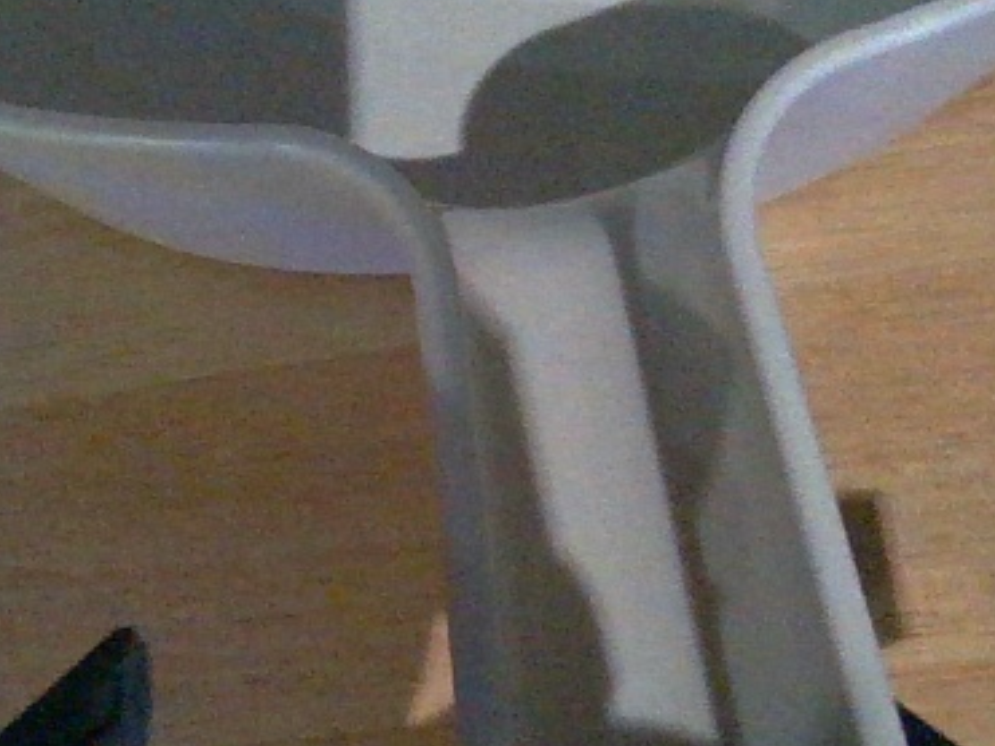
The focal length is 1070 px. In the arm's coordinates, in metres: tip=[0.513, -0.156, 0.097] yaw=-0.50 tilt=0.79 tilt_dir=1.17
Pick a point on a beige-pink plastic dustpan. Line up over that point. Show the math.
Beige-pink plastic dustpan: at (130, 154)
Spot straight below the gripper: (459, 674)
Gap right in the picture ≈ -0.032 m
Gap up in the picture ≈ 0.048 m
Picture right, in the arm's axes = (cos(yaw), sin(yaw)) = (cos(-0.50), sin(-0.50)) = (0.878, -0.479)
Picture up, in the arm's axes = (-sin(yaw), cos(yaw)) = (0.479, 0.878)
Move = gap right * picture right + gap up * picture up = -0.032 * (0.878, -0.479) + 0.048 * (0.479, 0.878) = (-0.005, 0.057) m
Target = tip + move = (0.513, -0.156) + (-0.005, 0.057) = (0.508, -0.099) m
Distance to move = sqrt((-0.005)^2 + 0.057^2) = 0.057 m
Lined up already (within 0.02 m)? 0.057 >= 0.02, so no
